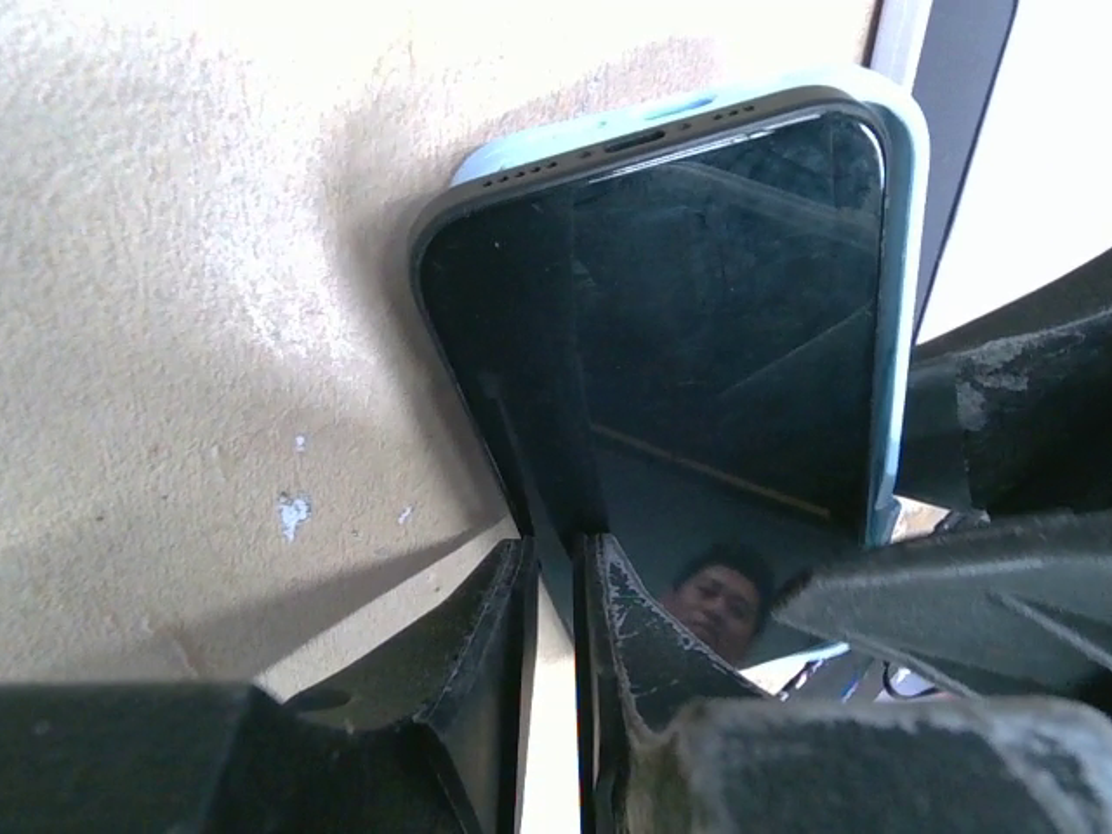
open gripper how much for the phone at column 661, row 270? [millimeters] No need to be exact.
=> 79
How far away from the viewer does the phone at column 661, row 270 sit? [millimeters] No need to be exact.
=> 119
